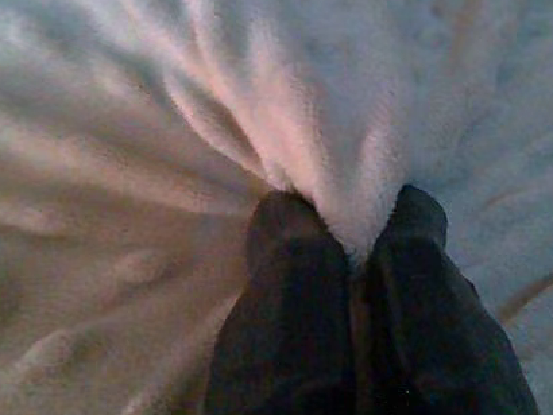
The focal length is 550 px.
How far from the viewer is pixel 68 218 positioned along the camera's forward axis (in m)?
0.100

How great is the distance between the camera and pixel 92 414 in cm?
7.9

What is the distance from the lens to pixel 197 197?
100mm

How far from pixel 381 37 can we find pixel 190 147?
41 millimetres

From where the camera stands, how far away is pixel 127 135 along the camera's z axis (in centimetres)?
10.2

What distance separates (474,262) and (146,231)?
0.190 feet

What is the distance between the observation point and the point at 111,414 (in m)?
0.080

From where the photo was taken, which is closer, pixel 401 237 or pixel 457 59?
pixel 401 237

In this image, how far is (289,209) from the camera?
83mm

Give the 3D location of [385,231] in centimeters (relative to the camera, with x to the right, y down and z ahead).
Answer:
(1.6, 0.3, 7.8)

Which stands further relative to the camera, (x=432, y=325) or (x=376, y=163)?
(x=376, y=163)

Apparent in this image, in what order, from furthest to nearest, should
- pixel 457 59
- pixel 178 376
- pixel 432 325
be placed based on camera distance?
pixel 457 59 > pixel 178 376 > pixel 432 325

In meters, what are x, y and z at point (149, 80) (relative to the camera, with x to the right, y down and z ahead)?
(-0.023, -0.024, 0.102)

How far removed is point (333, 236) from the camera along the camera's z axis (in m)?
0.078

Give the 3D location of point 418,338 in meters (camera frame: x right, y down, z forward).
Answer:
(0.016, 0.015, 0.062)

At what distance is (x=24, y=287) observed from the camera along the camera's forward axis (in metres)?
0.093

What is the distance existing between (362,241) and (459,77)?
47 mm

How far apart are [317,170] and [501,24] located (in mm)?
61

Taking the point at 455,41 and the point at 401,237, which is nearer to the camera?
the point at 401,237

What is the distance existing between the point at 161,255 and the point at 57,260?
17mm

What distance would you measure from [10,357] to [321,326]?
0.169 feet

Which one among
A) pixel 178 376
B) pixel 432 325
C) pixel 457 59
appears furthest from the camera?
pixel 457 59

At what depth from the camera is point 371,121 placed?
8.7 centimetres
